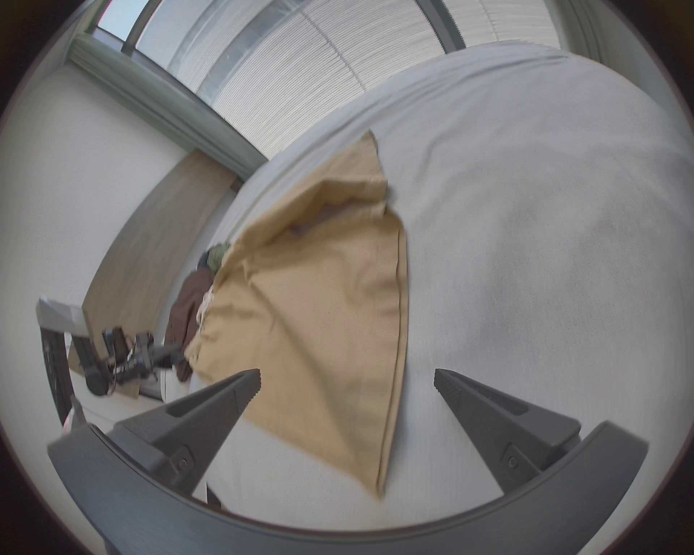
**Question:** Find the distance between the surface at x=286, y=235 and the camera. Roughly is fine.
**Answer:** 26cm

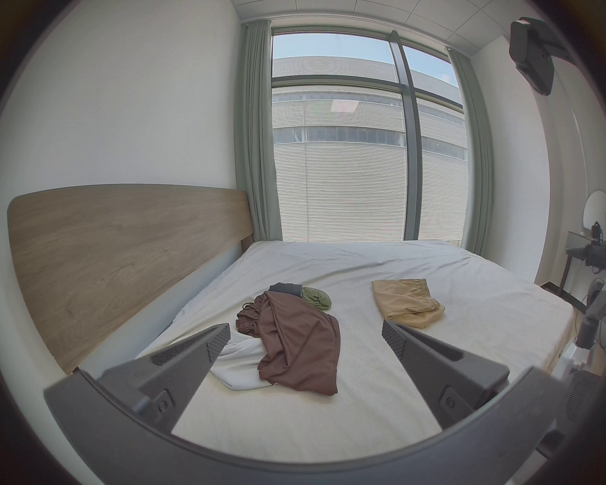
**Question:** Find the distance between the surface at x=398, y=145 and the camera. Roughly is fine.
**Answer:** 138cm

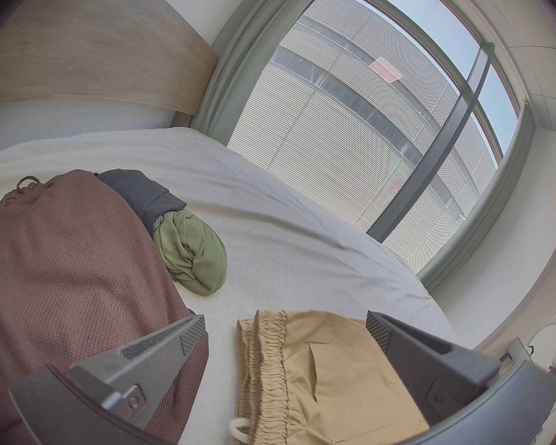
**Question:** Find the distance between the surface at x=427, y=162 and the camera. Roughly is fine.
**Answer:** 105cm

